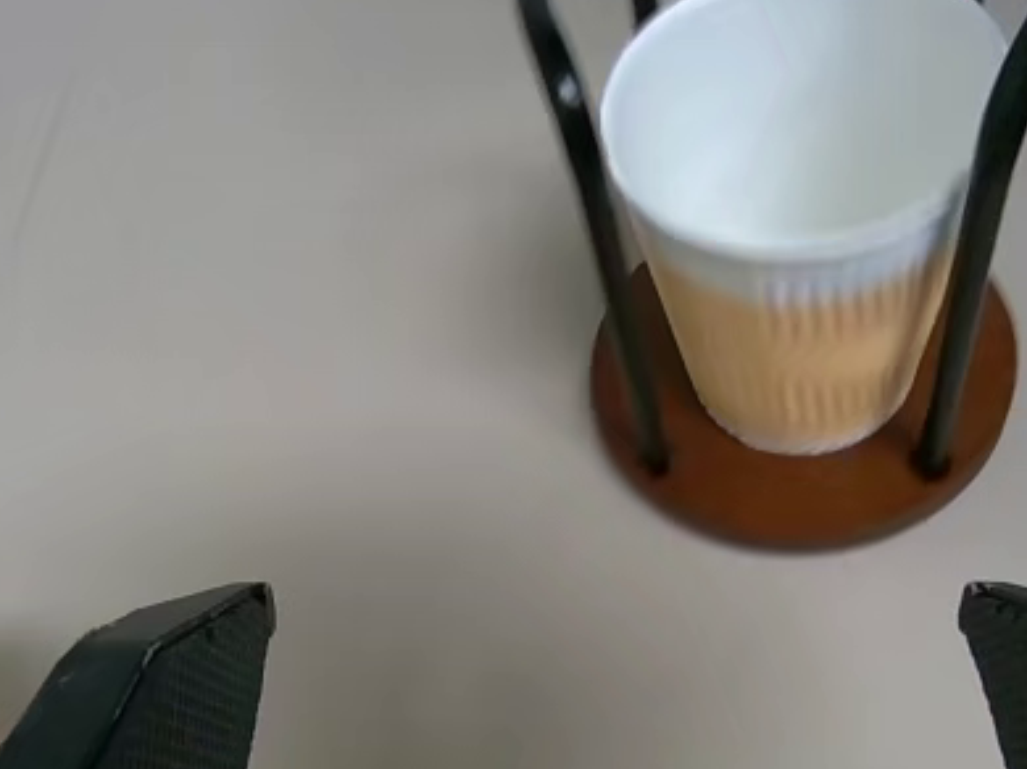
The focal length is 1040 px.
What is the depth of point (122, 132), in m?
0.382
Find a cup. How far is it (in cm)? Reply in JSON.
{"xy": [788, 119], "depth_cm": 22.4}
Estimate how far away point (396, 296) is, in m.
0.314
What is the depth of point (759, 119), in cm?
22.4
